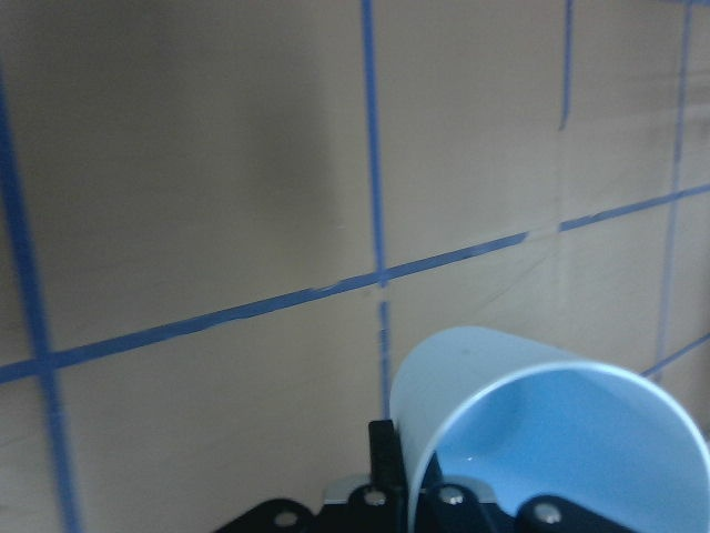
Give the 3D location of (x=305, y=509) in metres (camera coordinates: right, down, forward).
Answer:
(-0.011, 0.052, 0.111)

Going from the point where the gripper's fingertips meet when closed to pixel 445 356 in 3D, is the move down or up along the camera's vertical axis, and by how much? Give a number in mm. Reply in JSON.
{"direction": "up", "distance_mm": 29}

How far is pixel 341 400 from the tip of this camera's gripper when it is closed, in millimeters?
268

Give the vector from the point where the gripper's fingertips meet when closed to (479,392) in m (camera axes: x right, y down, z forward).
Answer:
(0.017, -0.027, -0.034)

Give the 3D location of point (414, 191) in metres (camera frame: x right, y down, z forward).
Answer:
(0.047, -0.065, 0.432)

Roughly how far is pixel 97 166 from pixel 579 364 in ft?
0.91

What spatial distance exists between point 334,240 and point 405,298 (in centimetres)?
9.2

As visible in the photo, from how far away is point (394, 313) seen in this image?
0.44 meters

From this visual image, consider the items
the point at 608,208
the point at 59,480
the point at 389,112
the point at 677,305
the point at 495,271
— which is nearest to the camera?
the point at 59,480

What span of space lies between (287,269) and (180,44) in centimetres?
16.1

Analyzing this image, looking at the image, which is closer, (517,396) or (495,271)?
(517,396)

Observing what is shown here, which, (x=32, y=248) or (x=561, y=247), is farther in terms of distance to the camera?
(x=561, y=247)

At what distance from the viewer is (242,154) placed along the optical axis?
0.34 m

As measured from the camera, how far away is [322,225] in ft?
1.27

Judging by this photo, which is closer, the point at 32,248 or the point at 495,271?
the point at 32,248

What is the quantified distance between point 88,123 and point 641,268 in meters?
0.65

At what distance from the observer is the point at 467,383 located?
0.14 meters

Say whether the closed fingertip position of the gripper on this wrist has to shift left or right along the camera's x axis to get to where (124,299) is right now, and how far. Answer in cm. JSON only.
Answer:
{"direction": "left", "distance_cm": 15.5}

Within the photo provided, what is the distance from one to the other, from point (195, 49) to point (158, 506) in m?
0.30

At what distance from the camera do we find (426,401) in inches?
5.73

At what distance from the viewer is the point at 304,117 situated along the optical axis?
365 millimetres

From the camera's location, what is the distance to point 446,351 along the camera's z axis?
0.554ft

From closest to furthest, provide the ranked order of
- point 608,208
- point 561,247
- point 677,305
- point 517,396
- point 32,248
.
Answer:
point 517,396
point 32,248
point 561,247
point 608,208
point 677,305

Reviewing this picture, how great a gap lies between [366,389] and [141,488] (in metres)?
0.18

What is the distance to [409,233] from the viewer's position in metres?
0.44

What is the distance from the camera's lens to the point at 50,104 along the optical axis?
279 millimetres

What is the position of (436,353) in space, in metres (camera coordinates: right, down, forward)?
(0.026, 0.029, 0.172)
